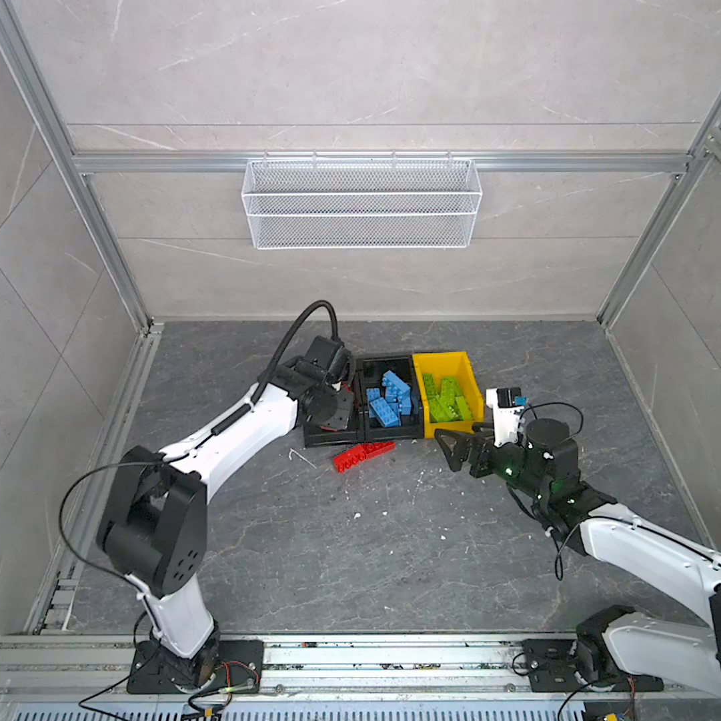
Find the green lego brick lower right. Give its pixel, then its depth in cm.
(463, 410), 101.9 cm
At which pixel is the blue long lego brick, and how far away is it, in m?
(390, 419), 0.997 m
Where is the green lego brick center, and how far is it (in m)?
(442, 409), 1.034 m
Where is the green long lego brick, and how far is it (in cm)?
(448, 387), 105.1 cm
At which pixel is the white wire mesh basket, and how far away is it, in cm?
(287, 209), 90.3 cm
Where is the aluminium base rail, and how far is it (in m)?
(33, 685), 0.735 m
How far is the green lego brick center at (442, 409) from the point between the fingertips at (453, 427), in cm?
18.0
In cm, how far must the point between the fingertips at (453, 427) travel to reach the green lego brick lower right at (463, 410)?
17.3
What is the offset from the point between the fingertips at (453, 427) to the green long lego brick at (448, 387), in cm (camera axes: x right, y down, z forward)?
2.9, -6.0, 19.6
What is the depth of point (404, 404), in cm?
103.3
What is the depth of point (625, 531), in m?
0.566
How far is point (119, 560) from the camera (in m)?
0.491
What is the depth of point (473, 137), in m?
0.915
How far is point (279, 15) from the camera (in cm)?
76.2
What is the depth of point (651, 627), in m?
0.596
